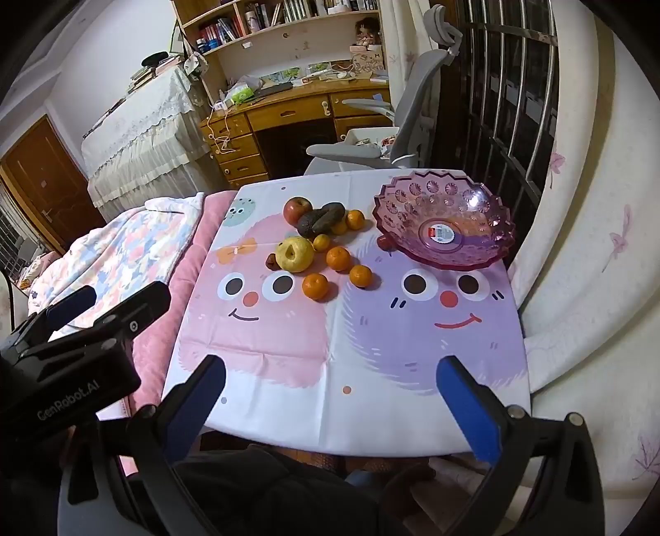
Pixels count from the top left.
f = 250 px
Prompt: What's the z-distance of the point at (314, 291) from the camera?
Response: ~0.429 m

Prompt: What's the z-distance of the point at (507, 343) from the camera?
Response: ~0.334 m

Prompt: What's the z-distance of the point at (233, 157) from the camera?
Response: ~1.419 m

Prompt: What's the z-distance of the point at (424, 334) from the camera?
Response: ~0.377 m

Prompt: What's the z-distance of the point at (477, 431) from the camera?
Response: ~0.076 m

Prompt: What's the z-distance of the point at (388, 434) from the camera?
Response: ~0.308 m

